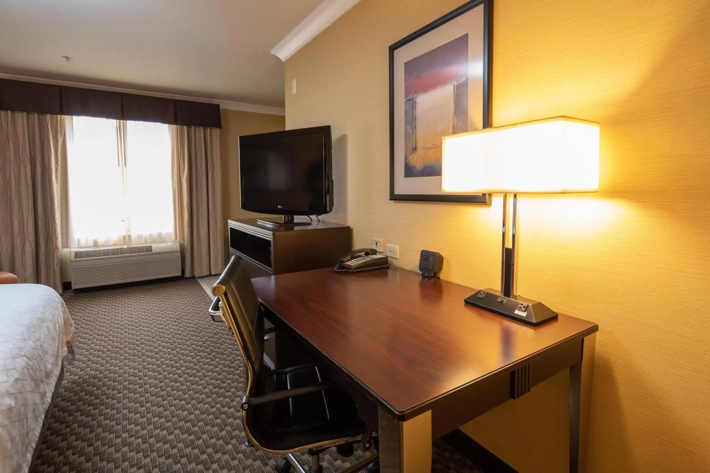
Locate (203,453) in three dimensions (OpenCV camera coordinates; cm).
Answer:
(-69, 99, 168)

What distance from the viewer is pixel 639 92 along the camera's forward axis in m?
1.06

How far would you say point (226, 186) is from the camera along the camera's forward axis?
5.34 metres

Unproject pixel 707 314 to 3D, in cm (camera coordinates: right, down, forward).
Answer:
(93, 21, 97)

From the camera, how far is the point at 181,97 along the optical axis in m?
4.80

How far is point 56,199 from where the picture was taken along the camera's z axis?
13.6 feet

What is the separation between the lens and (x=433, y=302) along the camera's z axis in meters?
1.39

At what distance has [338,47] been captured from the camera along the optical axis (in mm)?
2465

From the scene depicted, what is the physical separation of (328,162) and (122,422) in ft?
5.96

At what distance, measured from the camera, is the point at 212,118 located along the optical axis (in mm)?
4953

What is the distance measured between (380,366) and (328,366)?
0.16 metres

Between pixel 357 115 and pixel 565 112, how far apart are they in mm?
1313

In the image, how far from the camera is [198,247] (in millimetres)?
5000

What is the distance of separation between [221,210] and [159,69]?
1.96 meters

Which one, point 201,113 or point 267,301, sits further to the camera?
point 201,113

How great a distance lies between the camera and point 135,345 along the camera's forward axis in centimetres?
287

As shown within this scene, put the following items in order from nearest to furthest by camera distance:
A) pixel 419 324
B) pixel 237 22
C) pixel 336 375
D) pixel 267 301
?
pixel 336 375 → pixel 419 324 → pixel 267 301 → pixel 237 22

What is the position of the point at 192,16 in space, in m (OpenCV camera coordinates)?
(-1.15, -1.55, 2.59)

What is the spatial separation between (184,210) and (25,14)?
261cm

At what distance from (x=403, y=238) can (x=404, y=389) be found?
1.23 m

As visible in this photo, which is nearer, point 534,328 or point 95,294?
point 534,328

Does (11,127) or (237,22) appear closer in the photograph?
(237,22)

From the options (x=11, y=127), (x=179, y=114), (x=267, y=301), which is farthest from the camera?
(x=179, y=114)
